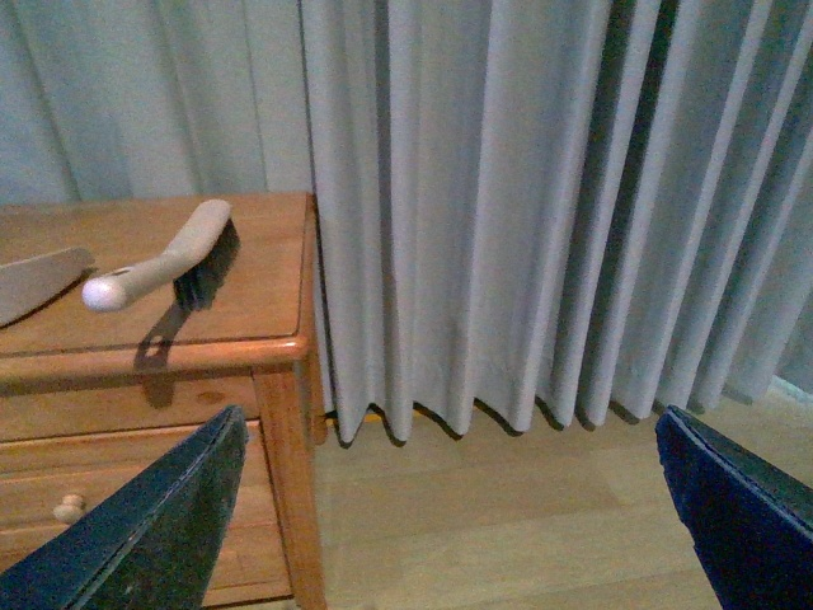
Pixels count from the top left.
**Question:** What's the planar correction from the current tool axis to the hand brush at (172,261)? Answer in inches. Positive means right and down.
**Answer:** (-8.1, 4.2)

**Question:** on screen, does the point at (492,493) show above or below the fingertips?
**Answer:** below

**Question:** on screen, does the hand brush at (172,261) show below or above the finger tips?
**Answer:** above

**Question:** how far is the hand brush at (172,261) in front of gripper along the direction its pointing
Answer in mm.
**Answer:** 309

